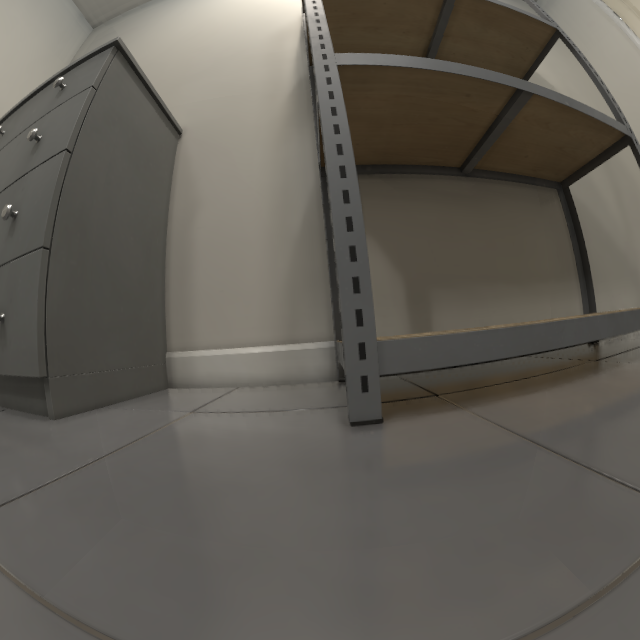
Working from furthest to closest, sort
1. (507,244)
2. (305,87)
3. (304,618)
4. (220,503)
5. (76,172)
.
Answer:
(305,87), (507,244), (76,172), (220,503), (304,618)

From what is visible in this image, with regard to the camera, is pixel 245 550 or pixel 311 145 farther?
pixel 311 145

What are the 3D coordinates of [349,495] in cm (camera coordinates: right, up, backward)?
(1.9, -11.6, -16.9)

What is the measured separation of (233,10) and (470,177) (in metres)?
1.474

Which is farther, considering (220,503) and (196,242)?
(196,242)

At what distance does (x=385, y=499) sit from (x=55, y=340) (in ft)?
1.700

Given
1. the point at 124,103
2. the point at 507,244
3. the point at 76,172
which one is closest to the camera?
the point at 76,172

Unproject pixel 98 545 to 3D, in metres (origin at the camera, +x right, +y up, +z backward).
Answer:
(-0.119, -0.121, -0.092)

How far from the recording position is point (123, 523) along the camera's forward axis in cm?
11.9

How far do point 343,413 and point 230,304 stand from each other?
0.471 m

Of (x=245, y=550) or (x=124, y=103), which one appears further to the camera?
(x=124, y=103)

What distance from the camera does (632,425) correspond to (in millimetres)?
139

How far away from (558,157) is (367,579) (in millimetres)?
1079

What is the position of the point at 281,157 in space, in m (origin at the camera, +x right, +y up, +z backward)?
(-0.114, 0.480, -0.772)

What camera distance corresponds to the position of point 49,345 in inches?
12.97

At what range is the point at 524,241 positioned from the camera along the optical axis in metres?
0.738

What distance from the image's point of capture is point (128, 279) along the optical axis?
1.885 feet

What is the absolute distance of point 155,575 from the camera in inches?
3.26

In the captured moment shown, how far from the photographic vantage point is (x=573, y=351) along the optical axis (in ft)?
2.005

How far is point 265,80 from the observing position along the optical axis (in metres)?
0.800

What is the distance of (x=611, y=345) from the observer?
21.75 inches

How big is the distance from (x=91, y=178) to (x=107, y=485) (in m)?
0.569
